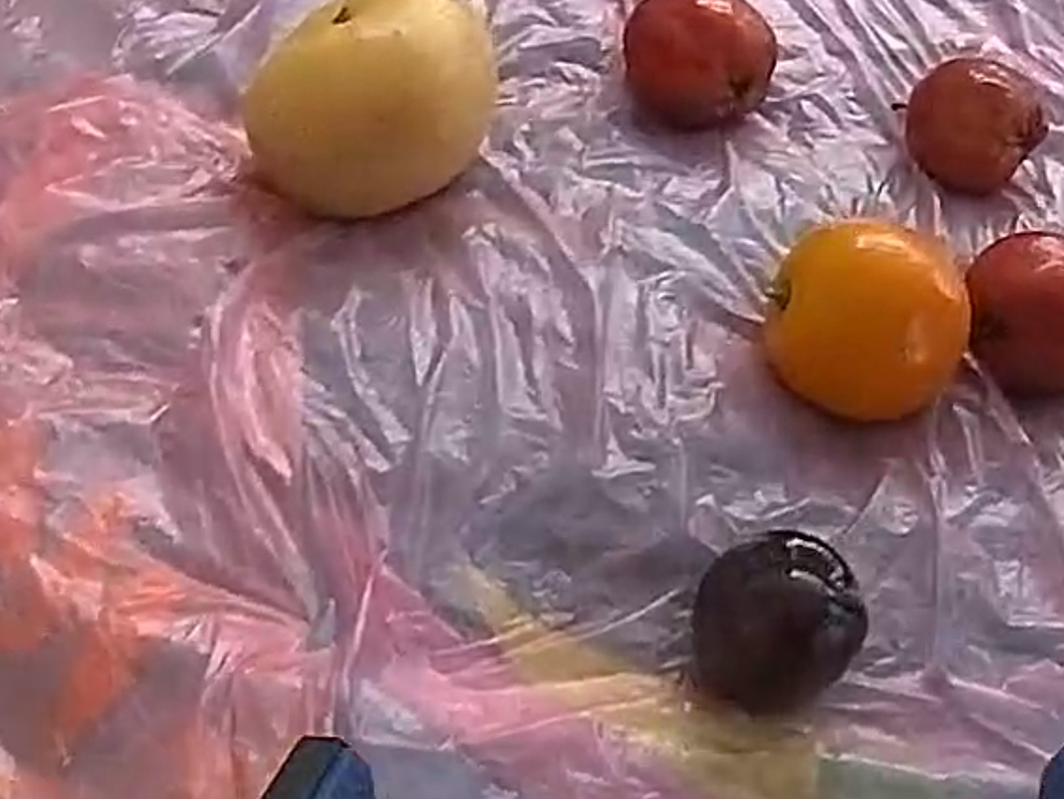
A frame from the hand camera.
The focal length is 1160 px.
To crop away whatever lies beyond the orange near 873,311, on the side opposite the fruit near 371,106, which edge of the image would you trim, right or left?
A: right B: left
A: right

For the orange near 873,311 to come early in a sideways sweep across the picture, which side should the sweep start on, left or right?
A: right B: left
A: right

